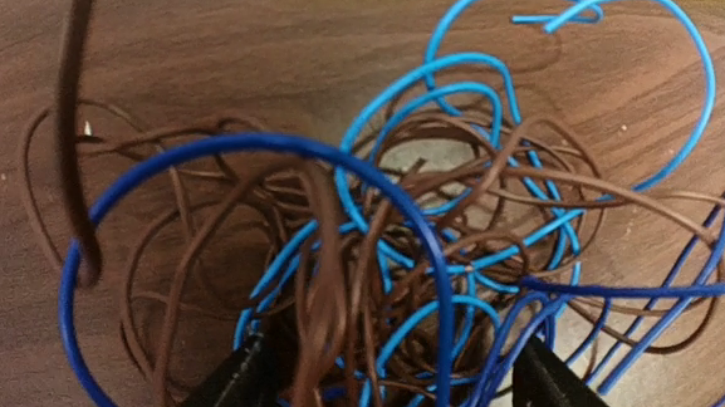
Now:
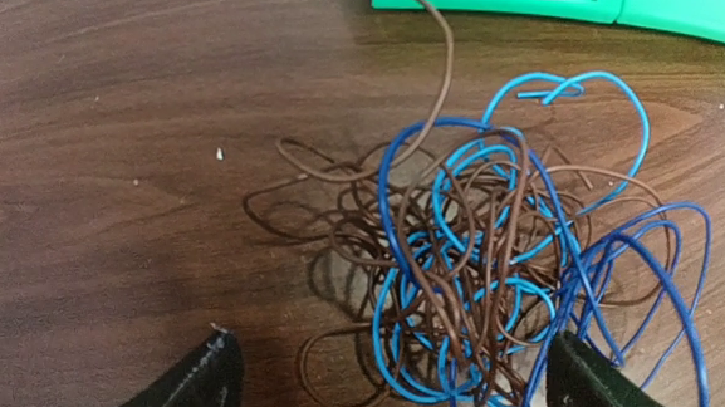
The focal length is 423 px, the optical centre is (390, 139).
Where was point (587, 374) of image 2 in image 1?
on the gripper
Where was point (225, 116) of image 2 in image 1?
[94, 77]
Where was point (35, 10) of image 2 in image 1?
out of view
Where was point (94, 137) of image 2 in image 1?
out of view
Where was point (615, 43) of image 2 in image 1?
out of view
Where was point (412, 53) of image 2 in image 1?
out of view
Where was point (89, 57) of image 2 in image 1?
out of view
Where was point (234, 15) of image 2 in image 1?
out of view
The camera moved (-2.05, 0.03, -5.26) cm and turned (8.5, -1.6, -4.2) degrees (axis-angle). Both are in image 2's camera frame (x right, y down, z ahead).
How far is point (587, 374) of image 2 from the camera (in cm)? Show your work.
Same point in image 1: it moves with the camera, so can't triangulate
Estimated depth ≈ 7.0 cm
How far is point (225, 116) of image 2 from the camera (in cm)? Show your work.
Same point in image 1: (94, 77)
Lens distortion: too large to triangulate
Estimated depth ≈ 16.8 cm
